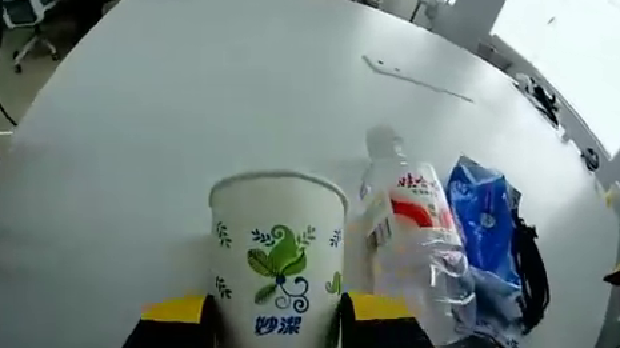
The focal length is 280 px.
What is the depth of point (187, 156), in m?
0.20
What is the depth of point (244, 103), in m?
0.27
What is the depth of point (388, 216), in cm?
15.6
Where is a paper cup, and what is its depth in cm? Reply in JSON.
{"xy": [276, 260], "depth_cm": 9.3}
